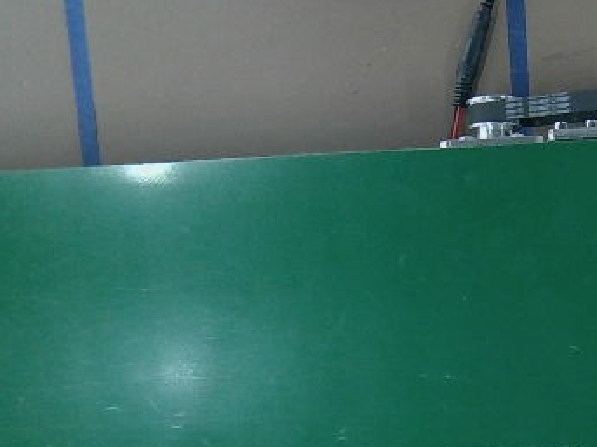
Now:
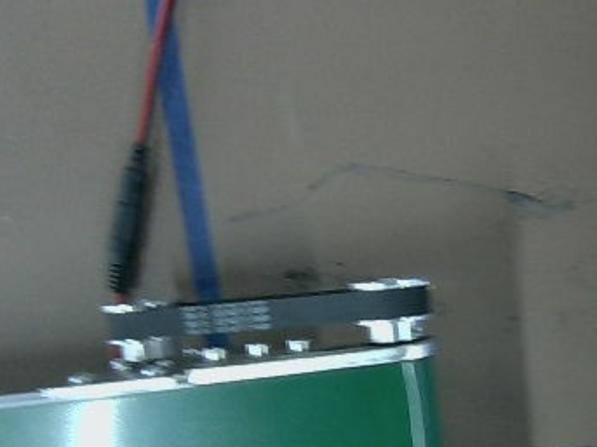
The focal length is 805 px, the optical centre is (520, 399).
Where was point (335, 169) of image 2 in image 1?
out of view
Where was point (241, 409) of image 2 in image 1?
[581, 161]
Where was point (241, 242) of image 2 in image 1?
[549, 77]
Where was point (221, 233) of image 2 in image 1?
[536, 70]
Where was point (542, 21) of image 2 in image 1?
out of view
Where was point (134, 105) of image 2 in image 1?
out of view
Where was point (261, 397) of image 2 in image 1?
out of view
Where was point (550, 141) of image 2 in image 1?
out of view
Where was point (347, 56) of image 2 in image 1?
out of view
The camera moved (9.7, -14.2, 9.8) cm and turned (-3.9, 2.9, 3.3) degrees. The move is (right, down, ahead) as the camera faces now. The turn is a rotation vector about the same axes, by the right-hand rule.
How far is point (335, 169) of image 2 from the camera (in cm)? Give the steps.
Same point in image 1: out of view, so can't triangulate
Depth ≈ 32.6 cm
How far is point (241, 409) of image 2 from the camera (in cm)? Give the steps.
Same point in image 1: (581, 161)
Lens distortion: small
With the camera's turn undone = (581, 161) rotated by (3.9, -2.9, -3.3) degrees = (525, 99)
Disparity in y = 99 − 409 = -310 px
Pixels from centre = 99 − 399 = -300 px
Depth = (focal length × move down − pixels from centre × move ahead) ÷ disparity = (805 × (-14.2) − (-300) × 9.8) ÷ (-310) = (-11431 − (-2940)) ÷ (-310) = -8491 ÷ (-310) = 27.4 cm
